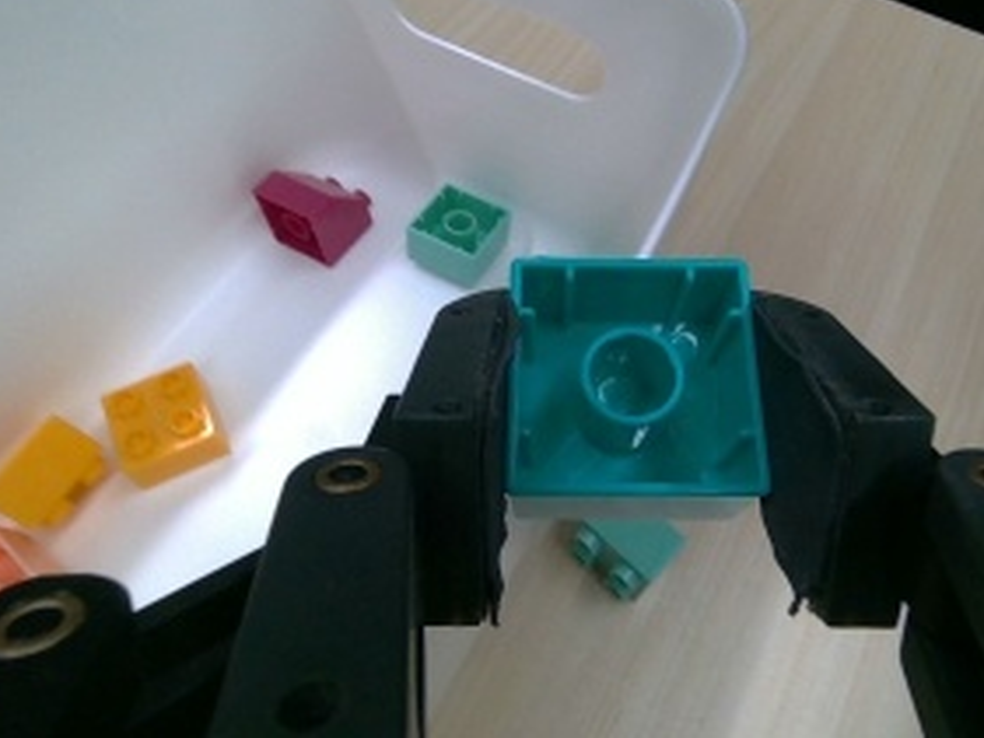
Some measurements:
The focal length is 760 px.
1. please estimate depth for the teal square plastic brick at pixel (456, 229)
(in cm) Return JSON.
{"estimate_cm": 32.0}
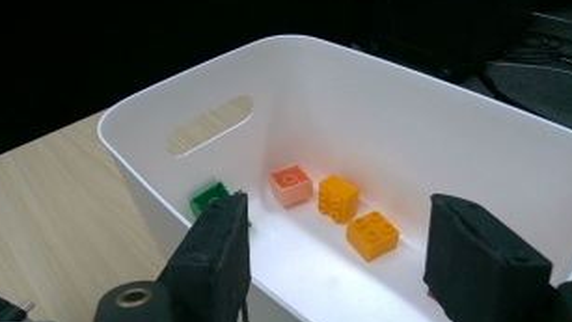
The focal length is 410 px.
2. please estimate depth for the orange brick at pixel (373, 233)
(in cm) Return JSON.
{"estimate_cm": 33.0}
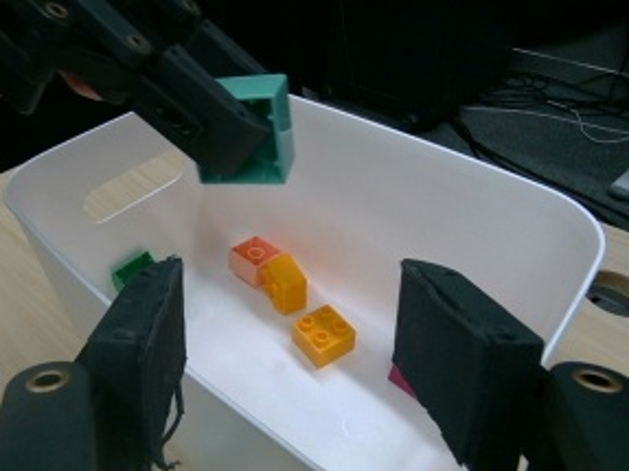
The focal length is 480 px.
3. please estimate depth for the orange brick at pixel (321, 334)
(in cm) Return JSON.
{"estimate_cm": 32.0}
